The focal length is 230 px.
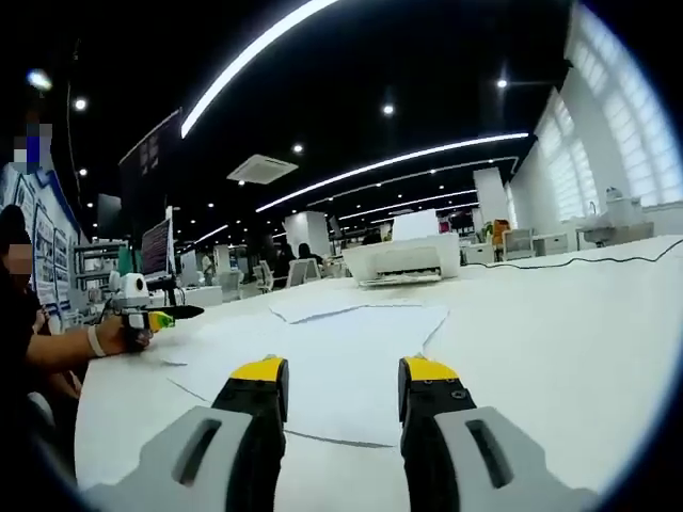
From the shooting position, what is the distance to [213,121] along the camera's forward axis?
2.194m

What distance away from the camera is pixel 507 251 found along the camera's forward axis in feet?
7.648

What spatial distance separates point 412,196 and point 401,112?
9.837ft

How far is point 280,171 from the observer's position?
3490 millimetres

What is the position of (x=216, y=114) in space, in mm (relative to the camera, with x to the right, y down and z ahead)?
(-1615, -1855, 2093)

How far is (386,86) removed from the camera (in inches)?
88.49

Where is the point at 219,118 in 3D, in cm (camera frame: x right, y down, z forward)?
(-161.8, -185.1, 220.0)

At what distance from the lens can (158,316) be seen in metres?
0.238

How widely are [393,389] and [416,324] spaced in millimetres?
168

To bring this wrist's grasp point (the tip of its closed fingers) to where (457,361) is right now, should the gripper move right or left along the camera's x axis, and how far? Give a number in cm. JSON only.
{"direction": "right", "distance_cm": 10.3}

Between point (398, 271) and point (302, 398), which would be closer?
point (302, 398)

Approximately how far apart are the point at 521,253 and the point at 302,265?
2754mm

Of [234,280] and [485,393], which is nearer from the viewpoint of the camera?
[485,393]

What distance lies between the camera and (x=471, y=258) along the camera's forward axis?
8.883ft

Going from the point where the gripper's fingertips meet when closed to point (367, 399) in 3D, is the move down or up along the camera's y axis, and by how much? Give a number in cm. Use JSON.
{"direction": "down", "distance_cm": 6.1}

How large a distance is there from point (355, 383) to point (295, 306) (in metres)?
0.442

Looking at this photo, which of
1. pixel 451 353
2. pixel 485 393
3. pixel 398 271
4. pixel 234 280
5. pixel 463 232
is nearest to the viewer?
pixel 485 393

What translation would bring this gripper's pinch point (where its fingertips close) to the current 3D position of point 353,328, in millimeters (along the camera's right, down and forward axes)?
(8, 58, 232)

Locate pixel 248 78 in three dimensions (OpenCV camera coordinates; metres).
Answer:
(-1.032, -1.987, 1.696)

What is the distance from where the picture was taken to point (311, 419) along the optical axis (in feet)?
0.458

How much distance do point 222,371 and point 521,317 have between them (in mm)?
404

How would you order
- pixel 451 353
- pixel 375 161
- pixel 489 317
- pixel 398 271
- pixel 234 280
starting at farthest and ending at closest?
pixel 375 161 > pixel 234 280 > pixel 398 271 > pixel 489 317 > pixel 451 353

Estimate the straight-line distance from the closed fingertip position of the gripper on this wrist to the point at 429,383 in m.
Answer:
0.059

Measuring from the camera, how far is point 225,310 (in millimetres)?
666

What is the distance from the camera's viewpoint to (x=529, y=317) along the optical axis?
221 millimetres

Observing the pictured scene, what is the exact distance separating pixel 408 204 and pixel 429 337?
5.724 metres

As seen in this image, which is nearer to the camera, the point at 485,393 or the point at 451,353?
the point at 485,393
